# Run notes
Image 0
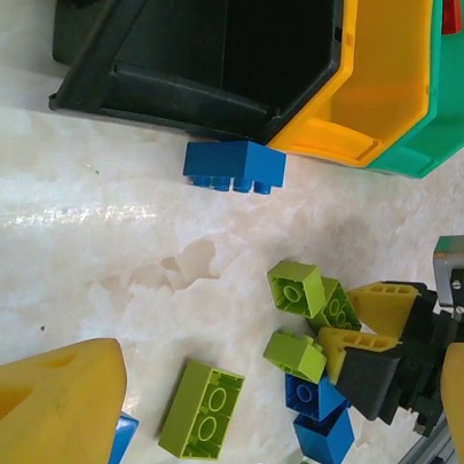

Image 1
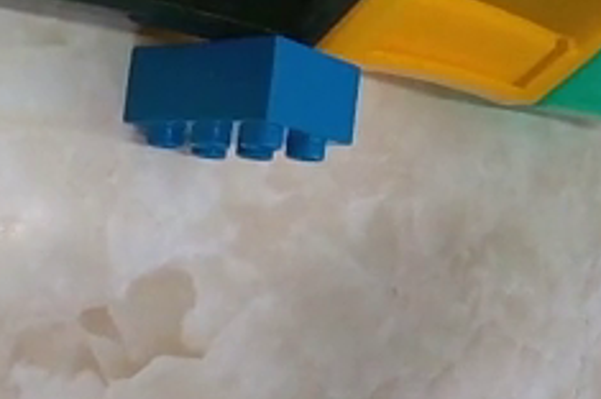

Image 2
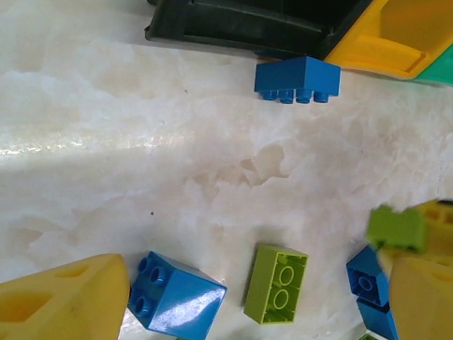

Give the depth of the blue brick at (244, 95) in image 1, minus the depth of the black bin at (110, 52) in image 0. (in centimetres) 6.6 centimetres
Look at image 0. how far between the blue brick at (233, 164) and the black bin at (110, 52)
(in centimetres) About 8.9 centimetres
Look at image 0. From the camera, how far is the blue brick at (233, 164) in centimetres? About 23.2 centimetres
